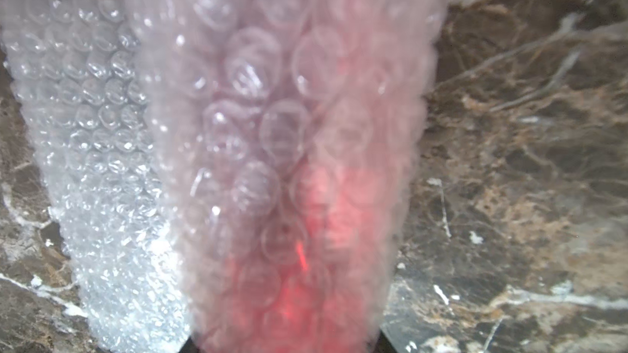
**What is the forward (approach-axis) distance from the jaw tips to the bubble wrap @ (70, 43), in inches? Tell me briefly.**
Looking down the gripper's axis, the fingertips are behind the bubble wrap @ (70, 43) by 2.4 in.

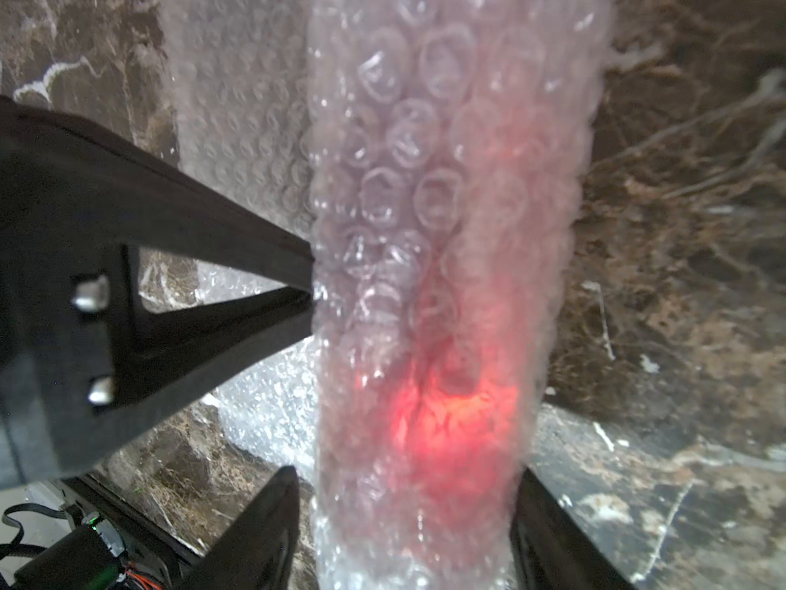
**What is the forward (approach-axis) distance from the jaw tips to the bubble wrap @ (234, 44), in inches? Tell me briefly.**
Looking down the gripper's axis, the fingertips are behind the bubble wrap @ (234, 44) by 3.9 in.

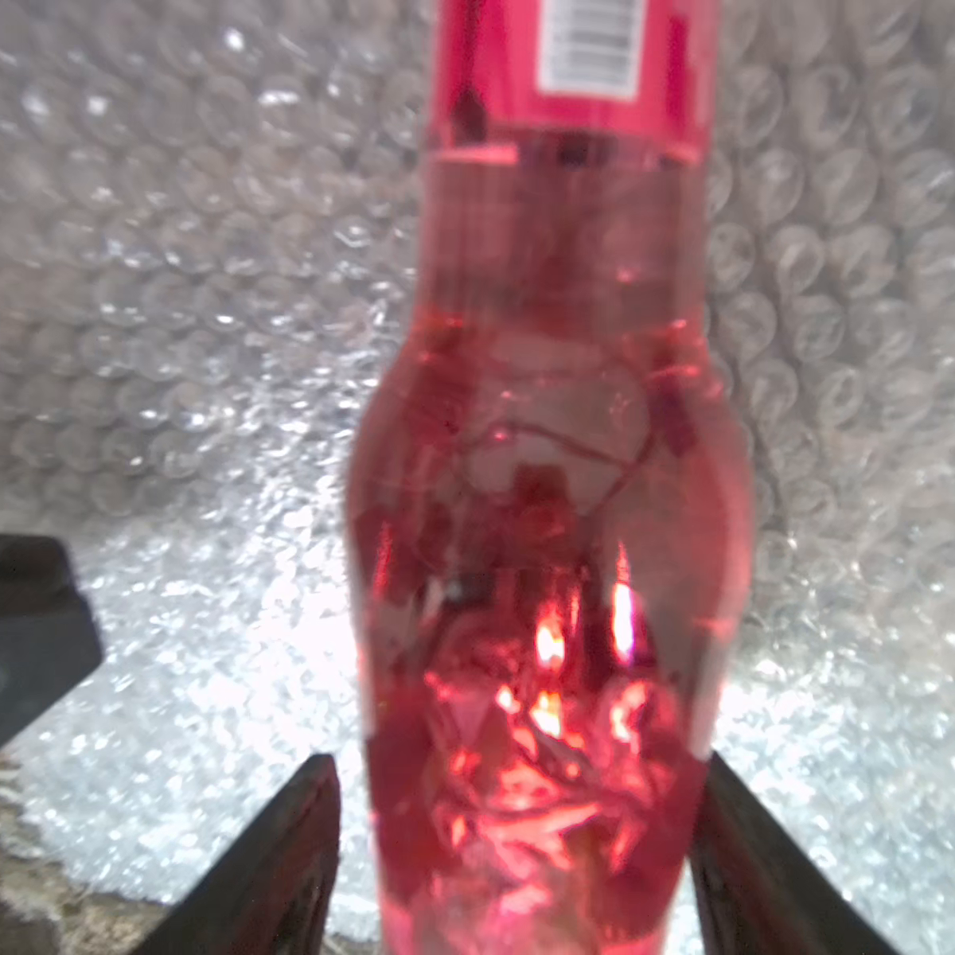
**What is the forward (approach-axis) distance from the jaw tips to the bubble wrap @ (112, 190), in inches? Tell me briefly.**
Looking down the gripper's axis, the fingertips are behind the bubble wrap @ (112, 190) by 1.8 in.

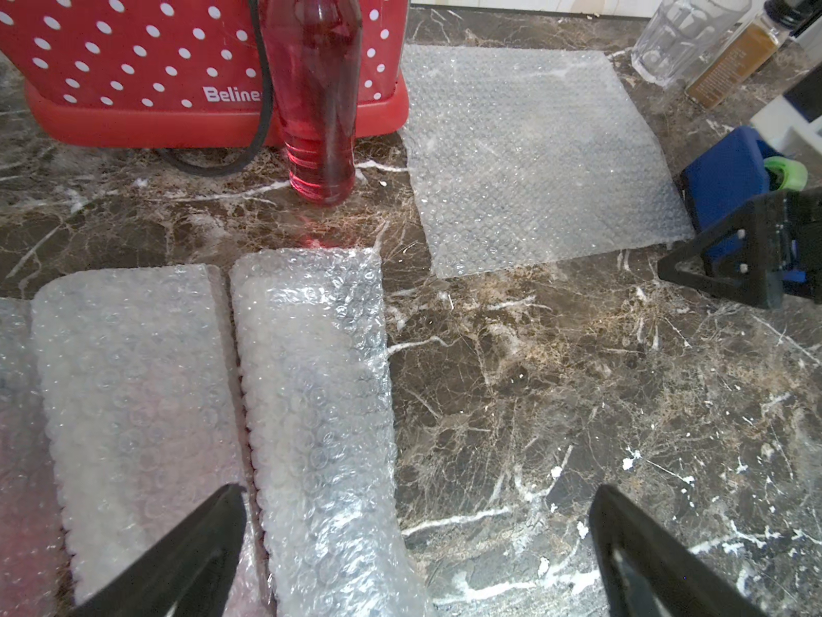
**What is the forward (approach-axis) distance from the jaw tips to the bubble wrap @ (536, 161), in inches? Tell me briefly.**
Looking down the gripper's axis, the fingertips are behind the bubble wrap @ (536, 161) by 12.7 in.

